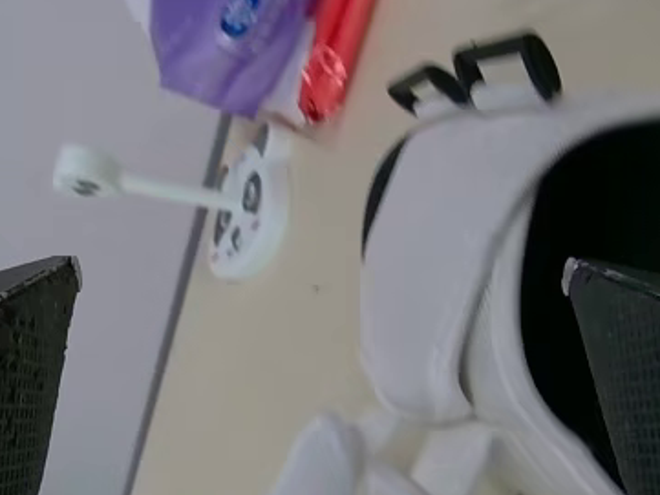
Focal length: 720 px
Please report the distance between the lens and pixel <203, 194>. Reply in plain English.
From the viewpoint of this photo, pixel <203, 194> is 18.1 inches away.
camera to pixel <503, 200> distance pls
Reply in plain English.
Seen from the camera, pixel <503, 200> lies at a depth of 5.9 inches.
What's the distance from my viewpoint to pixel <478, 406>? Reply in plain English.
The depth of pixel <478, 406> is 6.5 inches.
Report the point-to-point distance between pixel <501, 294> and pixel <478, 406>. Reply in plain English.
Pixel <501, 294> and pixel <478, 406> are 1.2 inches apart.
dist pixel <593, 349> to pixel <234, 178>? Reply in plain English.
Measured point to point, pixel <593, 349> and pixel <234, 178> are 14.9 inches apart.
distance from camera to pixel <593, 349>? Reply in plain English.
Pixel <593, 349> appears at a camera distance of 4.0 inches.
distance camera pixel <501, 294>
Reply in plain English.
The distance between the lens and pixel <501, 294> is 5.9 inches.
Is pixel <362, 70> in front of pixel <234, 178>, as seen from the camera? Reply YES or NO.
YES
